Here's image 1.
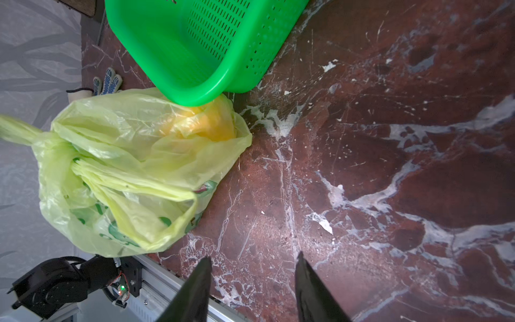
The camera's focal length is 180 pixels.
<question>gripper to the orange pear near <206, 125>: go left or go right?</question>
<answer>Left</answer>
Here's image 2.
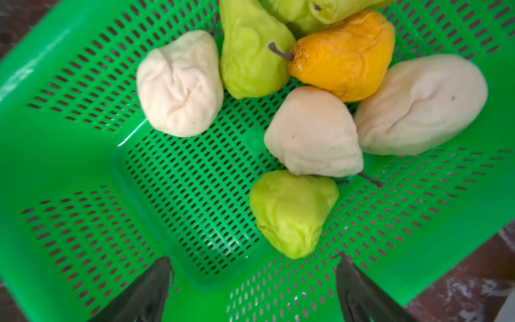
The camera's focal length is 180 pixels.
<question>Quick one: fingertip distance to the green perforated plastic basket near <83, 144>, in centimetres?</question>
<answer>19.6 centimetres</answer>
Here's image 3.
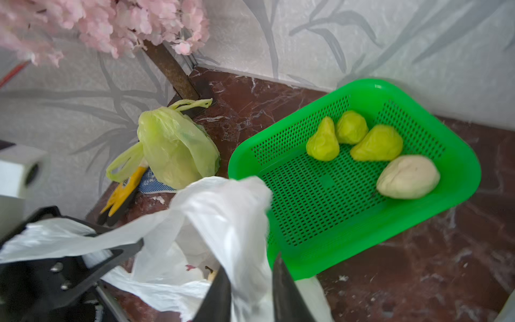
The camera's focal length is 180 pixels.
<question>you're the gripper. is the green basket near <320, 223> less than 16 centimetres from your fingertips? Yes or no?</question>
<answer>No</answer>
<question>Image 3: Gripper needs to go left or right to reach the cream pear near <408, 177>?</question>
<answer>Right</answer>
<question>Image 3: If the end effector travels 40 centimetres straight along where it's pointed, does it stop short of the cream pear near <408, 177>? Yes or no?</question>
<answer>No</answer>
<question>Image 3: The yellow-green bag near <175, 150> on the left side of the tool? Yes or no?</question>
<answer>Yes</answer>
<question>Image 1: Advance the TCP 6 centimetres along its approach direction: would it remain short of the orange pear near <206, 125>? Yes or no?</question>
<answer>Yes</answer>
